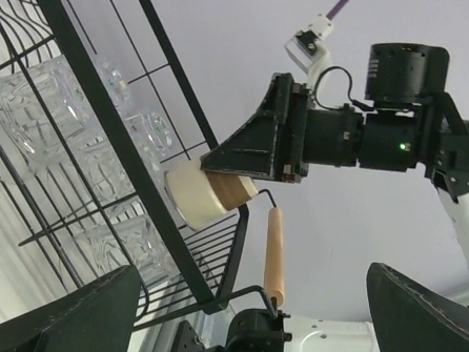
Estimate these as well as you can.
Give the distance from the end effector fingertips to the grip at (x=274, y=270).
approx 23.0 centimeters

